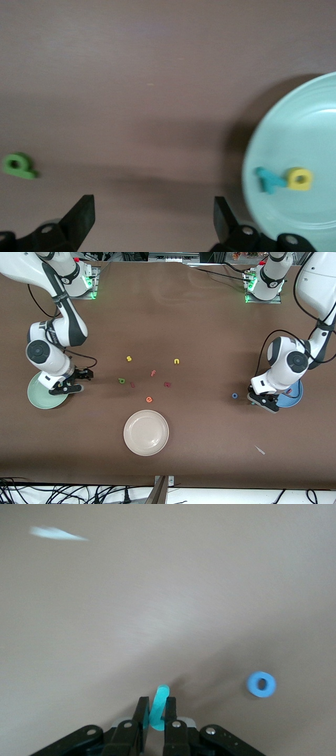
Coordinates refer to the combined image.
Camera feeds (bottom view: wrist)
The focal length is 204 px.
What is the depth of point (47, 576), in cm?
21.4
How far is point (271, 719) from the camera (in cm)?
19.9
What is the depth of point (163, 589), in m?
0.21
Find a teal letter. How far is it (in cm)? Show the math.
Position in the image: (158, 708)
Edge pixels: (155, 729), (162, 684)
Apparent size = √((162 - 155)² + (729 - 684)²) = 46 px
Real size ≈ 3.2 cm
Depth = focal length · real size / apparent size = 204 · 3.2 / 46 = 14.2 cm
